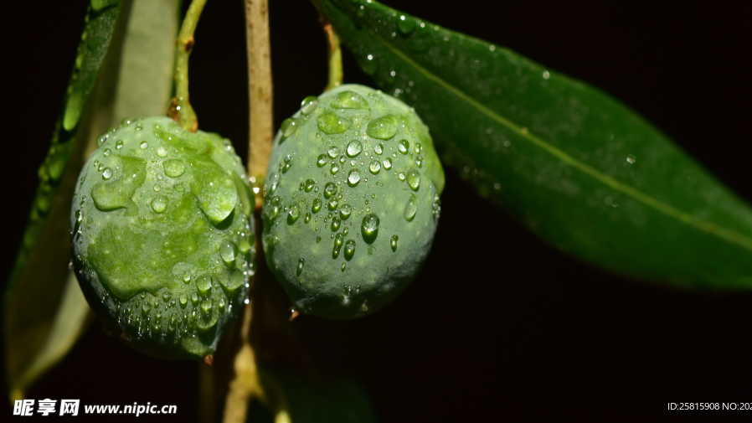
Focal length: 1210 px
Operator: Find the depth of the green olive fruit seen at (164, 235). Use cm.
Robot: around 10.3 cm
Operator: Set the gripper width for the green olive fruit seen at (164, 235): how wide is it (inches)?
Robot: around 0.6 in
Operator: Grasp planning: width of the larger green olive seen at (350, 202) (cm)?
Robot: around 1.5 cm
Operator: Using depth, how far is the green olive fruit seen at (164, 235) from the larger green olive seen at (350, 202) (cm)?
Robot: around 1.6 cm
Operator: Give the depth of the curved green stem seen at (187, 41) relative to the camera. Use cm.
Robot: around 11.2 cm
